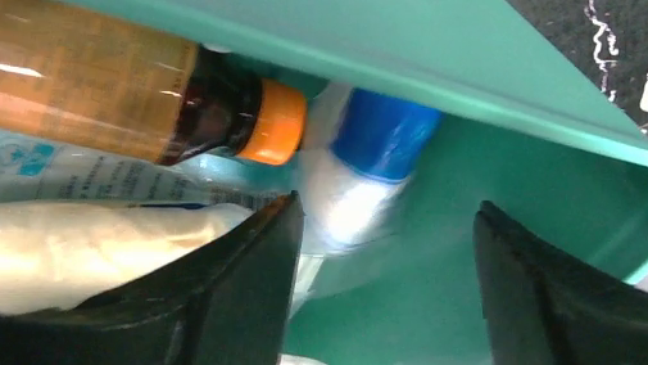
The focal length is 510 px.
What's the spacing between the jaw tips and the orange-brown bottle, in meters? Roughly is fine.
about 0.09 m
